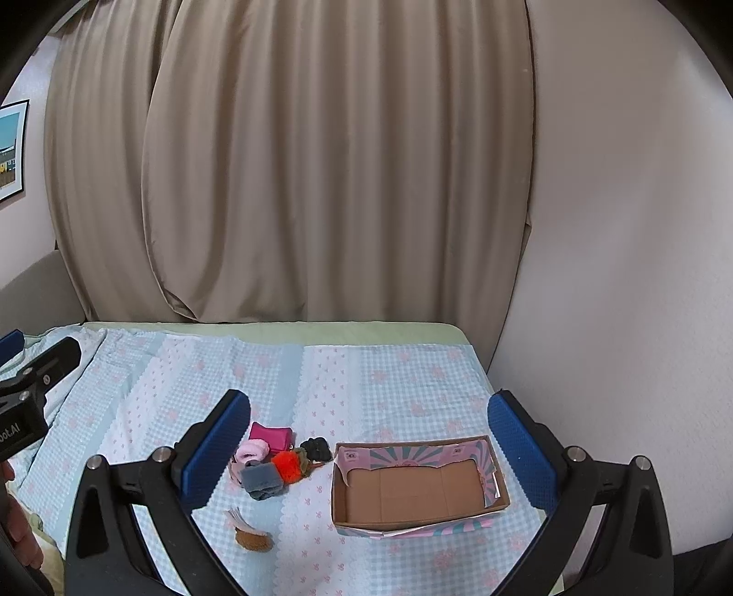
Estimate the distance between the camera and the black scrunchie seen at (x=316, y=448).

57.0cm

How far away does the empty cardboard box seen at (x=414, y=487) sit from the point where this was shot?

49.9cm

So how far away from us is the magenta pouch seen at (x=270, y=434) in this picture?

57.2cm

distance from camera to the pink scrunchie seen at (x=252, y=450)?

52.2cm

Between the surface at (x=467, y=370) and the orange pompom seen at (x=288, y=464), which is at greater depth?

the surface at (x=467, y=370)

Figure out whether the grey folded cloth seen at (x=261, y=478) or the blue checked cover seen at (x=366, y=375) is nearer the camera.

the grey folded cloth

